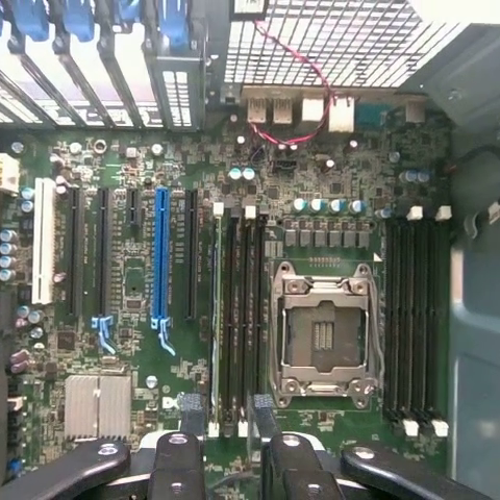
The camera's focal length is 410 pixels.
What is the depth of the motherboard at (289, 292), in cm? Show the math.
Actual size ≈ 30.4 cm
Opposite edges: (19, 301), (443, 287)
Size in pixels = √((443 − 19)² + (301 − 287)²) = 424 px
Depth = focal length × actual size ÷ size in pixels = 410 × 30.4 ÷ 424 = 29.4 cm
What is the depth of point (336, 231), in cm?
29.0
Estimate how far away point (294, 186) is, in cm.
29.5
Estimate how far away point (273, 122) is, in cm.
28.3
